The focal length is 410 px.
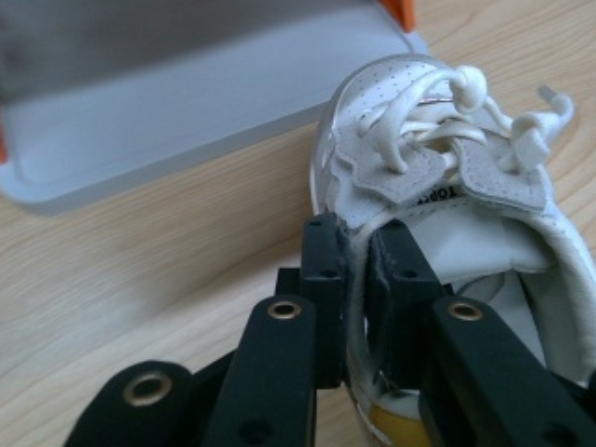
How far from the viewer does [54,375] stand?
16.7cm

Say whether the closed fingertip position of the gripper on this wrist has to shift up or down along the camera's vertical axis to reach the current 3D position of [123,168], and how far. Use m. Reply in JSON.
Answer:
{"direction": "up", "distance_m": 0.035}

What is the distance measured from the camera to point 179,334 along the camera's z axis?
0.17 metres

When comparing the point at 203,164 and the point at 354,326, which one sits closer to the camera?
the point at 354,326

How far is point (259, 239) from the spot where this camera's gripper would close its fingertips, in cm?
8.9

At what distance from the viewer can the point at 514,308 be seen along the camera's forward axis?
0.11 m

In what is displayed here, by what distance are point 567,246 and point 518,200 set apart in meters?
0.02

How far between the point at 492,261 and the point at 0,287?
0.20m

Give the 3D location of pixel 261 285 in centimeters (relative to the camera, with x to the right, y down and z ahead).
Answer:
(-1.6, 2.9, 18.6)

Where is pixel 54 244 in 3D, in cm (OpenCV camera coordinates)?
(-11.4, 1.0, 19.3)

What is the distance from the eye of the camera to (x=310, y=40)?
24.6cm

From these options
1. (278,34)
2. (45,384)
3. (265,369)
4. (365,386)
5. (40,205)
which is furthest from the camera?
(278,34)

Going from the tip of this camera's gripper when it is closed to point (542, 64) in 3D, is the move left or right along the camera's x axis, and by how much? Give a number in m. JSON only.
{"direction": "right", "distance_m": 0.145}

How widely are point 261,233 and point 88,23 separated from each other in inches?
6.94

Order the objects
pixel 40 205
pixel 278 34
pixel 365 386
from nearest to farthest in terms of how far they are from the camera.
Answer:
pixel 365 386
pixel 40 205
pixel 278 34

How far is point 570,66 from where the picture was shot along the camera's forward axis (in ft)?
0.83

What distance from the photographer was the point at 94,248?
19.2 centimetres

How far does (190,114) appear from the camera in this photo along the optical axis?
0.22 meters

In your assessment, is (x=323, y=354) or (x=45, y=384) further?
(x=45, y=384)

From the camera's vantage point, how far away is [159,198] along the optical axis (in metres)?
0.20

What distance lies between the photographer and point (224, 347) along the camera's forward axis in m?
0.17

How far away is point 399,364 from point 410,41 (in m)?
0.22

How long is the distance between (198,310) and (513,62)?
24.3 cm

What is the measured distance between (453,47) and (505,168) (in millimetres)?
208

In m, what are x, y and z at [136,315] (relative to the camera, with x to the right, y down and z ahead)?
(-0.070, 0.040, 0.179)

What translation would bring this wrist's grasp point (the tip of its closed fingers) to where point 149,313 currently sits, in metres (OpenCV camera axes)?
(-0.078, 0.032, 0.066)

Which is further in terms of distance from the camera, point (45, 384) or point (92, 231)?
point (92, 231)
